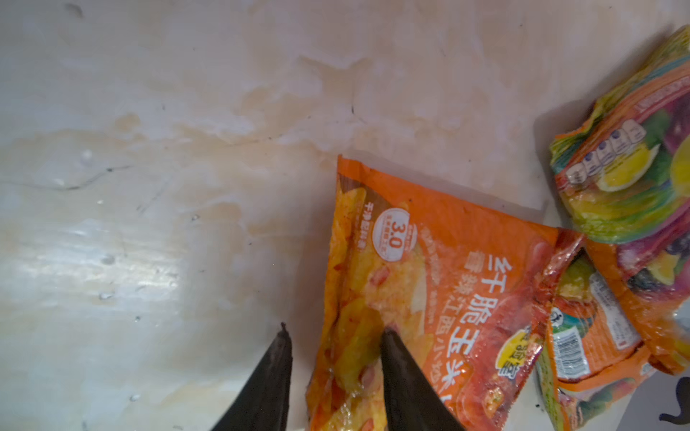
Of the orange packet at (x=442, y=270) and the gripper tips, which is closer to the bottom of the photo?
The gripper tips
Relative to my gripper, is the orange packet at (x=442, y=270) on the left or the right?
Right
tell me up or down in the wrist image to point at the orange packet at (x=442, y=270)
Up
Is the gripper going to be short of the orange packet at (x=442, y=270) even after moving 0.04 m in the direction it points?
Nope
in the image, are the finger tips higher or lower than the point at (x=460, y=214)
Lower
